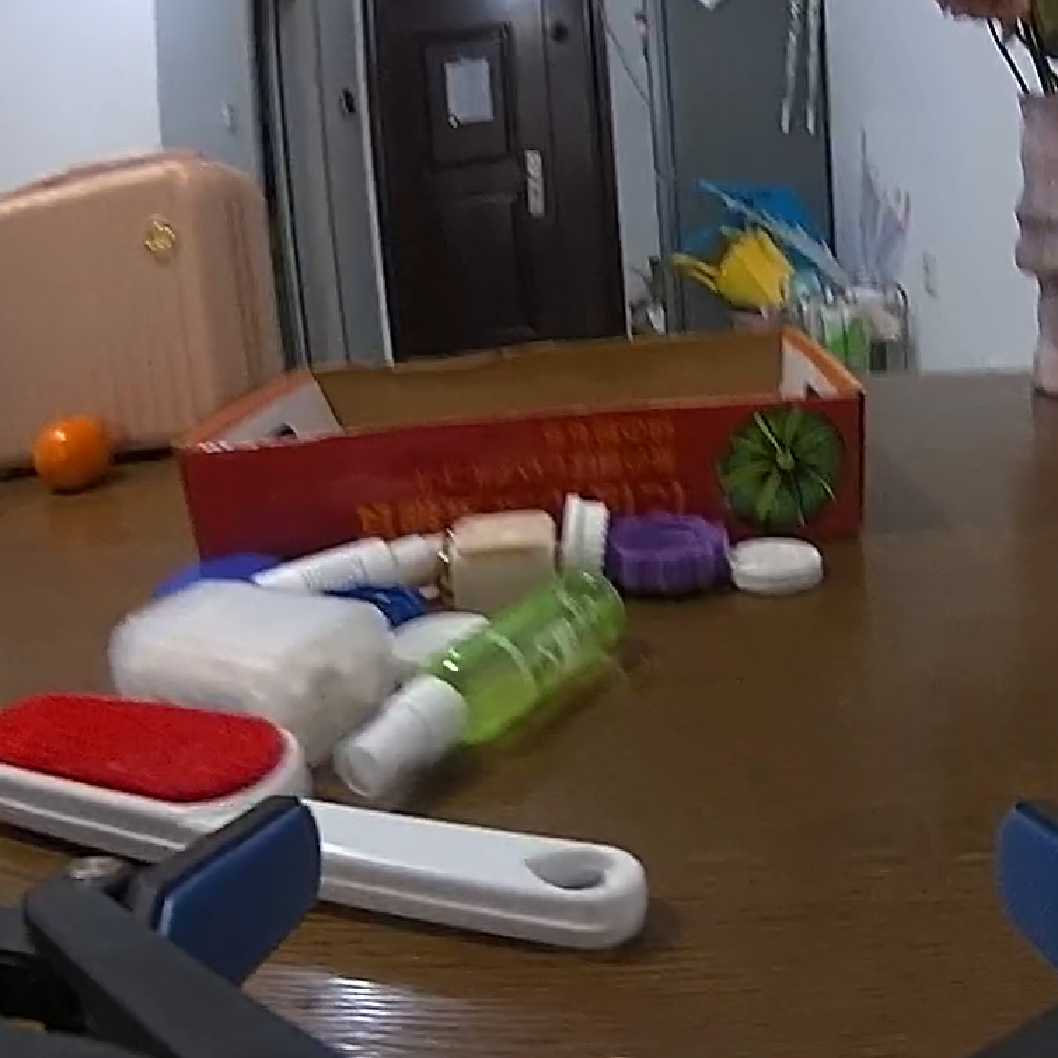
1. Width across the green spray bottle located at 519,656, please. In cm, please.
~3cm
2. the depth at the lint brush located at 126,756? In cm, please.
~26cm
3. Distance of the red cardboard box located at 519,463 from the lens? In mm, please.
~443mm
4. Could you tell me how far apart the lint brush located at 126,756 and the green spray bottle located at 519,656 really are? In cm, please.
~13cm
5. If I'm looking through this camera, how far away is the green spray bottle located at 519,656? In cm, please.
~33cm
